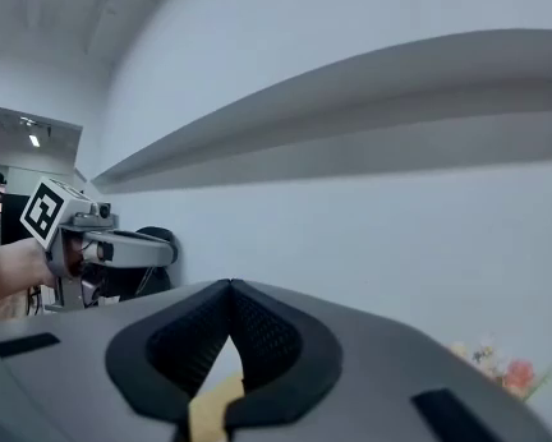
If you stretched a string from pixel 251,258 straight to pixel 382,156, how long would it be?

That's roughly 42.3 cm.

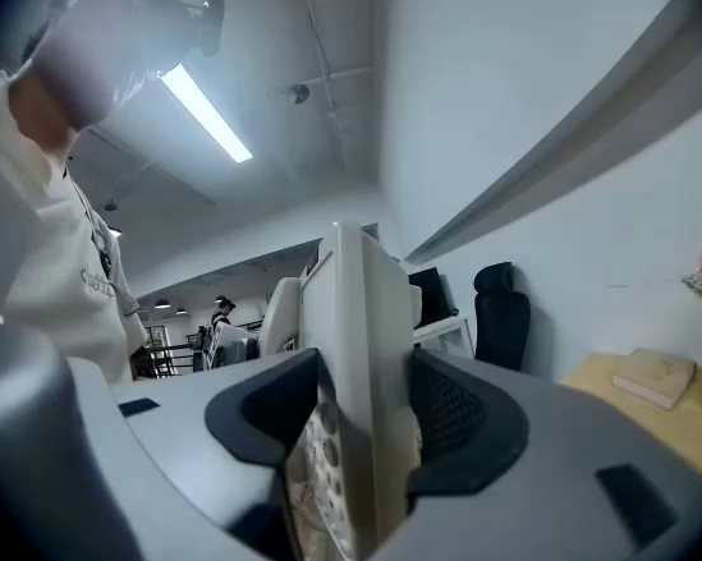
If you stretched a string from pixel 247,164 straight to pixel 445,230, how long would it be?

That's roughly 304.3 cm.

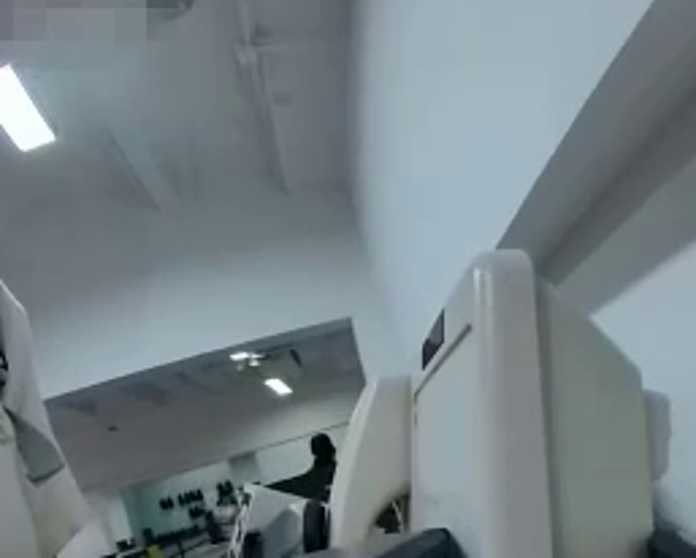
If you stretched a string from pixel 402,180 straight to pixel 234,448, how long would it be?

That's roughly 653.5 cm.

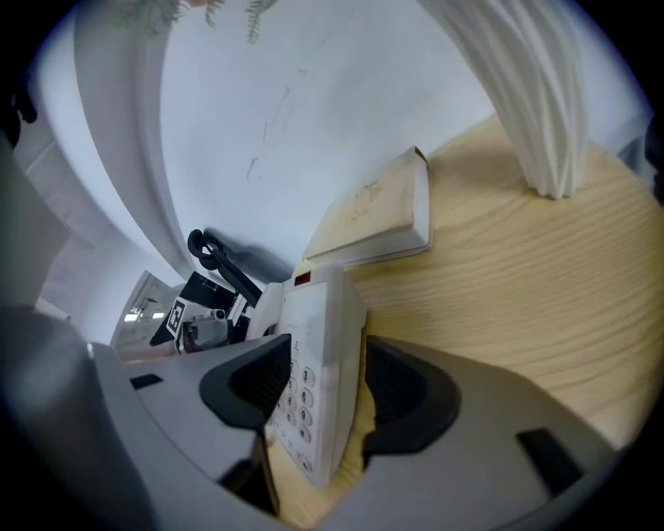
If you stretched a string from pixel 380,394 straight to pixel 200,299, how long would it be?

That's roughly 182.2 cm.

